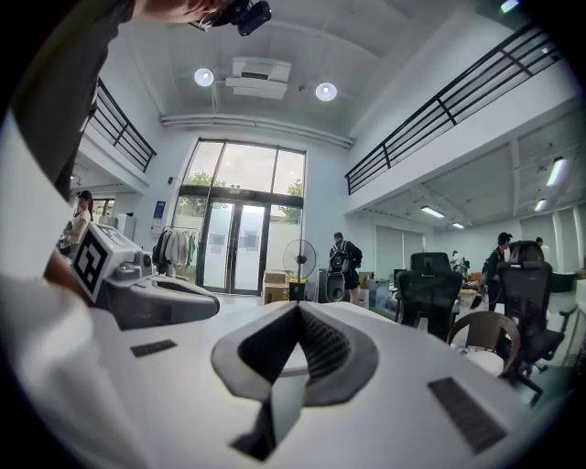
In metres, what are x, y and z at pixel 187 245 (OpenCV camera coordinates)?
(-2.593, 0.307, 2.741)

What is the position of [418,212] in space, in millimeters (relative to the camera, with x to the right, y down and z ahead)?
(4049, -667, 3752)

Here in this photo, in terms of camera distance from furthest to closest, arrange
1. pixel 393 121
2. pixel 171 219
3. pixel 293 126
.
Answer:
pixel 293 126 > pixel 171 219 > pixel 393 121

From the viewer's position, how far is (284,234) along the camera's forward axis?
12.416 feet

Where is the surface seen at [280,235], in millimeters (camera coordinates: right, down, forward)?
(-470, 107, 3757)

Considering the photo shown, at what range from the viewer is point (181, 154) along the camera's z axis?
10.012 ft

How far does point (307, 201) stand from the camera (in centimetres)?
382.4

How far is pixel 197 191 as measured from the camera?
3.30m

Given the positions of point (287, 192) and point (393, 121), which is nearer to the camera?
point (393, 121)

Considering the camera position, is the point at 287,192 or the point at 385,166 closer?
the point at 385,166

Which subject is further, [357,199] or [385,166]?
[357,199]

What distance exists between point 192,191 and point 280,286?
3465 mm

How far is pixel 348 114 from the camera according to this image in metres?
3.77

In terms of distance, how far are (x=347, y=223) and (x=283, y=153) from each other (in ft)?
10.12

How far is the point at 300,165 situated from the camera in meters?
4.30

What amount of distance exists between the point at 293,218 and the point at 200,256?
271.0 centimetres

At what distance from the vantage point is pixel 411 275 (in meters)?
0.89

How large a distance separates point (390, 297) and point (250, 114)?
718.0 cm

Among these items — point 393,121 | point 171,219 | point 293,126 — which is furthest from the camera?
point 293,126

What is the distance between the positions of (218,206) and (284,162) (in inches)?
95.51

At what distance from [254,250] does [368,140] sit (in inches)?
174.18

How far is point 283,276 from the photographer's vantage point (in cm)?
317.2

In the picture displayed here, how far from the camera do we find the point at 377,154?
115.97 inches
